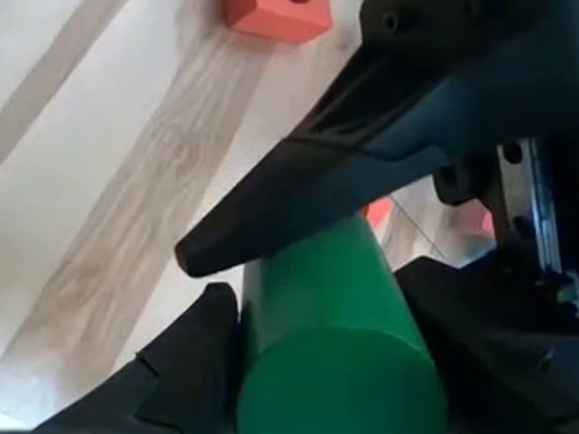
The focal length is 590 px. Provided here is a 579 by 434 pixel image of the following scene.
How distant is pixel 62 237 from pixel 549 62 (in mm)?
216

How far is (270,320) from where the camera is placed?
0.084 meters

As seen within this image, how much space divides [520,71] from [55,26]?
23.6 centimetres

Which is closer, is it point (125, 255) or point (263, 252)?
point (263, 252)

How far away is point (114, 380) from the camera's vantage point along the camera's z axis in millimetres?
68

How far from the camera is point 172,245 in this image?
0.968 feet

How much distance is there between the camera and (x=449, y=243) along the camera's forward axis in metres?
0.452

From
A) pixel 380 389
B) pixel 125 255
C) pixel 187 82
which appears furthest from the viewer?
pixel 187 82

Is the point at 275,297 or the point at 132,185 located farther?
the point at 132,185

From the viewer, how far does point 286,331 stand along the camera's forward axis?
7.8 cm

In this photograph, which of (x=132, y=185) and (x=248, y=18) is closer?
(x=132, y=185)

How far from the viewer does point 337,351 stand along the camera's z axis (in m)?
0.079

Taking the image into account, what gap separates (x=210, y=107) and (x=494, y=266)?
0.208 m

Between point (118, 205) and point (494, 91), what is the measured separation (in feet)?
0.690

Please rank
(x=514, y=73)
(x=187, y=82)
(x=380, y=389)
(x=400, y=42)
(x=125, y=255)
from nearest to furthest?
(x=380, y=389) → (x=514, y=73) → (x=400, y=42) → (x=125, y=255) → (x=187, y=82)

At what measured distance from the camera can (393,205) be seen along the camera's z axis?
0.416 m

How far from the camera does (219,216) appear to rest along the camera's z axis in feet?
0.360

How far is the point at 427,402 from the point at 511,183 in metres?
0.074

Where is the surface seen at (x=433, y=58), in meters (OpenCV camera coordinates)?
(0.030, -0.033, 0.121)

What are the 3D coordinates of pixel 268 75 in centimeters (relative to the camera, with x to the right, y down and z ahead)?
(-1.3, -8.7, 35.9)

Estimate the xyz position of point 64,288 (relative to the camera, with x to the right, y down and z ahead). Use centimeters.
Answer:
(-9.9, 3.1, 25.5)

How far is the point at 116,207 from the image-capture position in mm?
279

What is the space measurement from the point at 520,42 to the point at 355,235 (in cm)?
4.5
